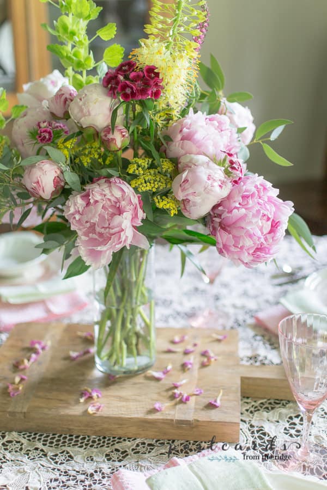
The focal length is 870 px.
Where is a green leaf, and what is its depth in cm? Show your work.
Pixel: (301, 229)
Endpoints: (291, 214), (315, 251)
Apparent span = √((315 − 291)² + (251 − 214)²) = 44 px
True span ≈ 7.6 cm
Distance from the camera = focal length × true span ÷ apparent span = 870 × 7.6 ÷ 44 = 150.3 cm
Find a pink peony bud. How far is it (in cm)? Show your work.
Pixel: (43, 179)
Endpoints: (24, 175), (64, 184)
Apparent span = √((64 − 24)² + (184 − 175)²) = 41 px
True span ≈ 6.4 cm
Distance from the camera = focal length × true span ÷ apparent span = 870 × 6.4 ÷ 41 = 135.8 cm
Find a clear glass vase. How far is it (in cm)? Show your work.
Pixel: (126, 314)
Endpoints: (119, 374), (131, 247)
Apparent span = √((131 − 119)² + (374 − 247)²) = 128 px
True span ≈ 22.9 cm
Distance from the camera = focal length × true span ÷ apparent span = 870 × 22.9 ÷ 128 = 155.6 cm
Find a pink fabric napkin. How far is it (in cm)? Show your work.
Pixel: (272, 317)
Endpoints: (259, 324), (287, 309)
Apparent span = √((287 − 259)² + (324 − 309)²) = 32 px
True span ≈ 6.5 cm
Distance from the camera = focal length × true span ÷ apparent span = 870 × 6.5 ÷ 32 = 176.7 cm
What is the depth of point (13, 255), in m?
2.026
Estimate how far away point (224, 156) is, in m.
1.334
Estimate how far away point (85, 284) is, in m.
1.927
